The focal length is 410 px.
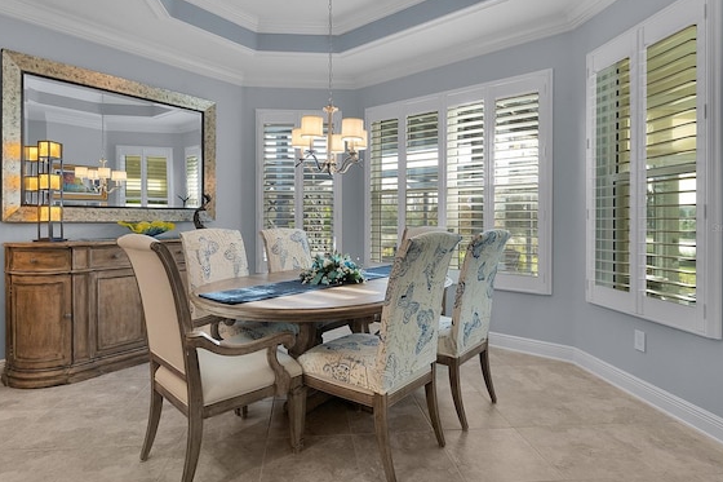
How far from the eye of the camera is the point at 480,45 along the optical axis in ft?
12.5

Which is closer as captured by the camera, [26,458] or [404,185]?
[26,458]

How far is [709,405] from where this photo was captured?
2.40m

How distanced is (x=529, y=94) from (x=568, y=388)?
2.39 metres

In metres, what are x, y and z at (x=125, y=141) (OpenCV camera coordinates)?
(-2.12, -0.89, 3.57)

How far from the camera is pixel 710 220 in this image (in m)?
2.32

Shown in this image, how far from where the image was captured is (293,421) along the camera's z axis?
2052mm

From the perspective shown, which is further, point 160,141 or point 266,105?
point 266,105

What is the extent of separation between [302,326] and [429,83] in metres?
3.06

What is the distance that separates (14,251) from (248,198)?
2.27 m

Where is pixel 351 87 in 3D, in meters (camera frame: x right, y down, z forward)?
(-0.12, -1.81, 4.75)

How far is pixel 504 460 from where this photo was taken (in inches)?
81.8

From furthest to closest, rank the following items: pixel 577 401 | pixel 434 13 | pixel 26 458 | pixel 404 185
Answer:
1. pixel 404 185
2. pixel 434 13
3. pixel 577 401
4. pixel 26 458

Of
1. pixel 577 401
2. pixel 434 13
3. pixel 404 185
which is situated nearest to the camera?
pixel 577 401

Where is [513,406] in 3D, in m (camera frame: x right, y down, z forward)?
(0.95, 1.04, 2.67)

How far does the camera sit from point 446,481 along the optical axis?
1895 millimetres

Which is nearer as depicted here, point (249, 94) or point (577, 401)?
point (577, 401)

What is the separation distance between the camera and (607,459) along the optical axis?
2110mm

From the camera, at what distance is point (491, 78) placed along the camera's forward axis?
382 centimetres

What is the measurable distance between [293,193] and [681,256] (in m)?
3.50

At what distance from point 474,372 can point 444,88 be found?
106 inches

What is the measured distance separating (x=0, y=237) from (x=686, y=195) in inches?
180

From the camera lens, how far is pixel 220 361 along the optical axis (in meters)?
1.87
